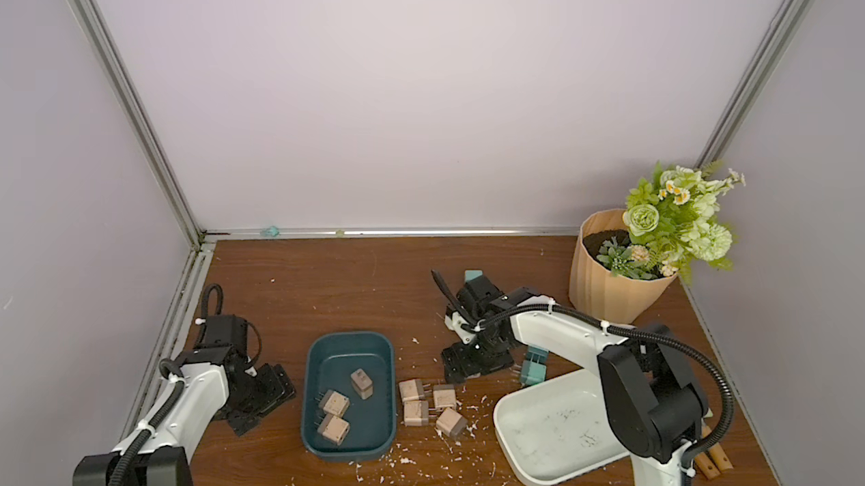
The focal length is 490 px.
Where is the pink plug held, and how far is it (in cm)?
(334, 401), 91.6 cm
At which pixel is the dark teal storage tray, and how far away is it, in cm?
(332, 358), 99.5 cm
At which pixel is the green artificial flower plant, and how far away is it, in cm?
(670, 219), 87.1 cm
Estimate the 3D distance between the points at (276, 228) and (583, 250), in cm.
75.7
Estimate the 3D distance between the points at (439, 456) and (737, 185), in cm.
70.7
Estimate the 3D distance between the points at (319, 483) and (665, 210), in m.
0.773
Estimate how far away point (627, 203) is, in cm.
85.4
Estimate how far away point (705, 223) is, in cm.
84.1
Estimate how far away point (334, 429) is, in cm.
88.3
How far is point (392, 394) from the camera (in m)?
0.890
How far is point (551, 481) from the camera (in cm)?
78.7
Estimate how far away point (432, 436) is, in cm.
90.4
